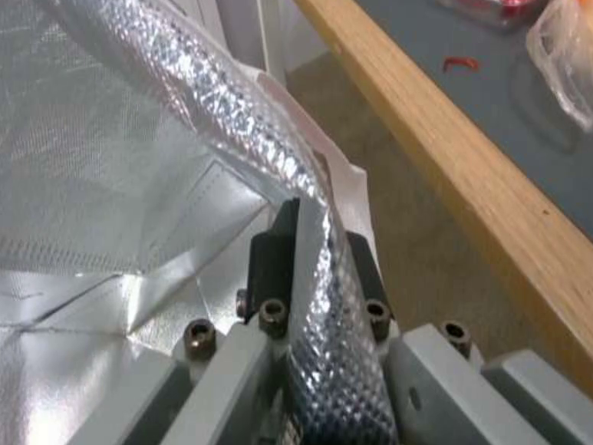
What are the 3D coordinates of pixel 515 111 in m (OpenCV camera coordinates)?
(0.145, -0.055, 0.255)

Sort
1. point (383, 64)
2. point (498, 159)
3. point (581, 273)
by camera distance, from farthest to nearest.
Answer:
1. point (383, 64)
2. point (498, 159)
3. point (581, 273)

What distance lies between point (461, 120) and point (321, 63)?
1.340 metres

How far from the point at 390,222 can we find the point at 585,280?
2.999 feet

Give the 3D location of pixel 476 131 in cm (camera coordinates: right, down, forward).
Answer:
(11.7, -4.5, 25.2)

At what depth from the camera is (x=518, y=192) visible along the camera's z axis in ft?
0.733

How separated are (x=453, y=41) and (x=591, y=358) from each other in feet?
0.667

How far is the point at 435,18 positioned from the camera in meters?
0.328

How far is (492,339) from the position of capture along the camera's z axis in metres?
0.892

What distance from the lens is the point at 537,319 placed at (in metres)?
0.195

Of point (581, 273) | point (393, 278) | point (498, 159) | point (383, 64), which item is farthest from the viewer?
point (393, 278)

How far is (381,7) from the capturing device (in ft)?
1.161

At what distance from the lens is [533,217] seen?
21.4 cm

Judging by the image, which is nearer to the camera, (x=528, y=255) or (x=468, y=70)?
(x=528, y=255)

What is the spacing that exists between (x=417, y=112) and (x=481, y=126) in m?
0.042

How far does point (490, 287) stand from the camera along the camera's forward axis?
3.146 feet

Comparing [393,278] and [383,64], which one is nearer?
[383,64]

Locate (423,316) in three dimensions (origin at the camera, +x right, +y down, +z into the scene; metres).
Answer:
(0.310, 0.174, 0.946)

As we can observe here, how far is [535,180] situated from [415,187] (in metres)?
0.944

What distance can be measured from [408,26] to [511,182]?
0.153 meters

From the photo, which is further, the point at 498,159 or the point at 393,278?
the point at 393,278

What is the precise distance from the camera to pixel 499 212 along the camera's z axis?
219 millimetres

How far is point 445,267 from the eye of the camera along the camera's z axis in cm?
99.9
